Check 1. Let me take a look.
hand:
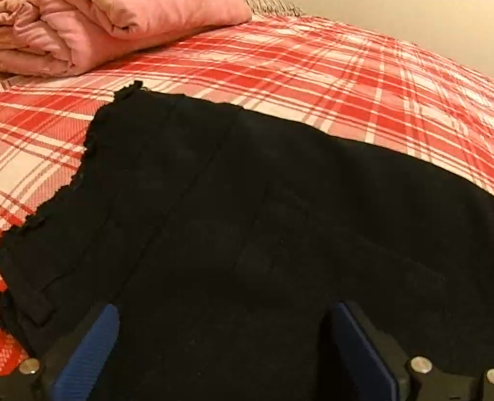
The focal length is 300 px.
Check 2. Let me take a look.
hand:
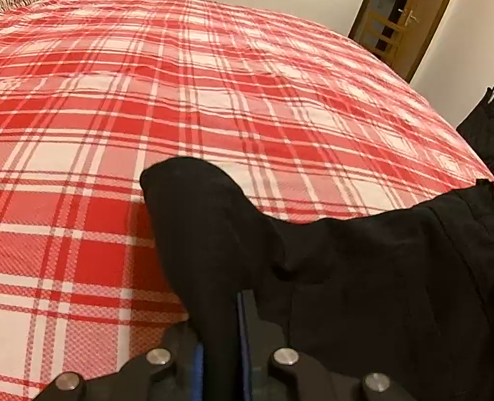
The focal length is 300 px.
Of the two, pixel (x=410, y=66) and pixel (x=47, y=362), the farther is pixel (x=410, y=66).
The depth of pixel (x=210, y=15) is 81.7 cm.
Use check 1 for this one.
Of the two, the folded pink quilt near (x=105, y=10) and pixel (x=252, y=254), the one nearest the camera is pixel (x=252, y=254).
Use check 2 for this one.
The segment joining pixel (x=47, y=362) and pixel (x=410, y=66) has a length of 320.3 cm.
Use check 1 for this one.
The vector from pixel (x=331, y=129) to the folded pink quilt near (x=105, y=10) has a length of 33.4 cm.
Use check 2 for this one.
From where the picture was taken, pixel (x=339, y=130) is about 42.1 cm away.
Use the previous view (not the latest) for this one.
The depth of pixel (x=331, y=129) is 24.4 cm.
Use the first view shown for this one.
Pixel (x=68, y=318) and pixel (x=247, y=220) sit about 8.5 cm from each other.
